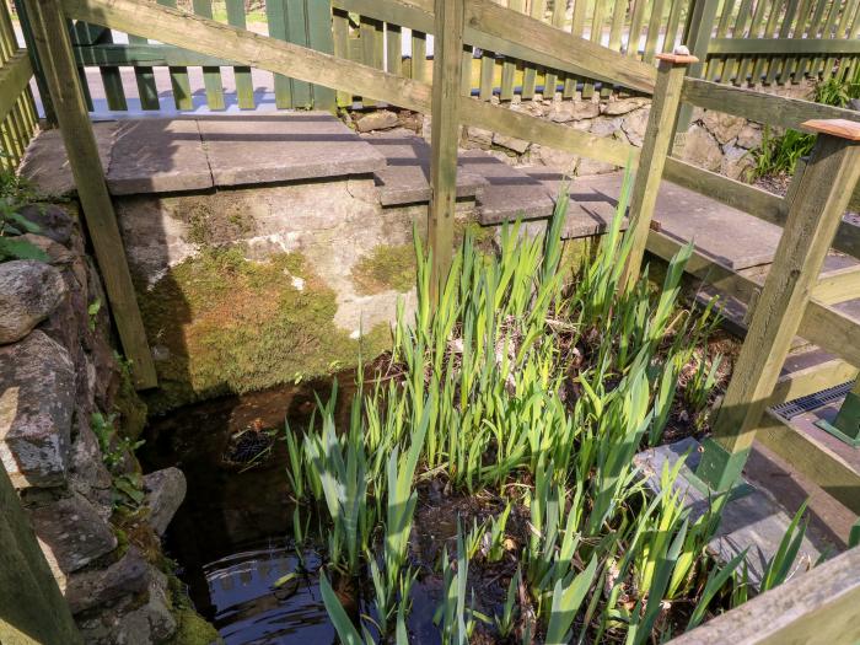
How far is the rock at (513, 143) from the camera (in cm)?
392.2
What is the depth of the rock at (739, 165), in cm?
486.3
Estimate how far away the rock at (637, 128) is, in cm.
432.4
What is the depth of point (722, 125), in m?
4.69
